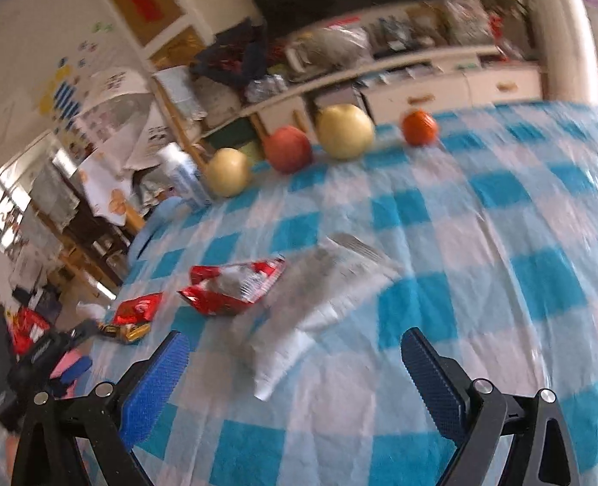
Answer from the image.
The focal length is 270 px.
Less than 65 centimeters from the camera: is that where pixel 335,117 is?
yes
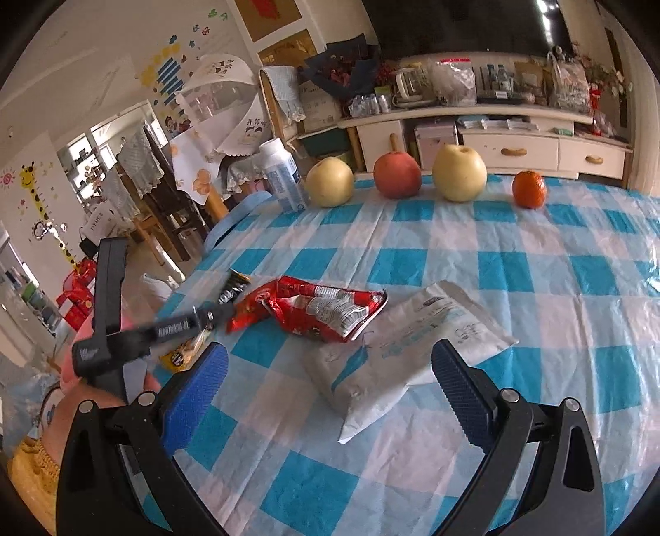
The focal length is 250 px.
Less than 38 centimeters from the camera: is that where pixel 236,363 is?
yes
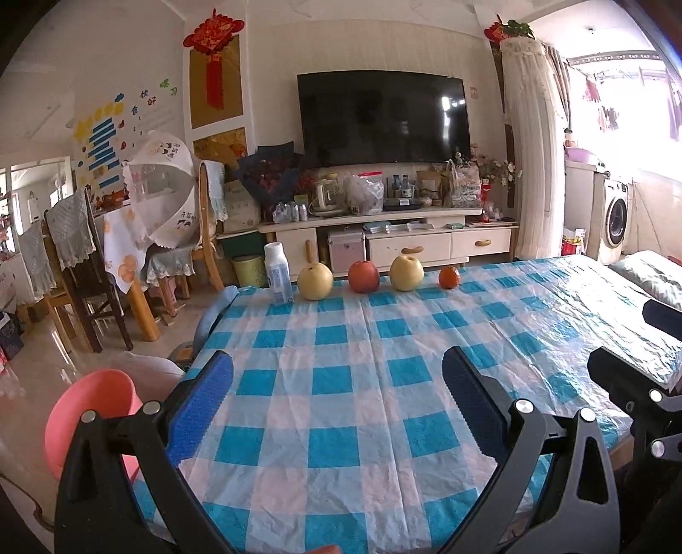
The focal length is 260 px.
Less than 200 centimeters from the camera: is that where pixel 153,246 is?
yes
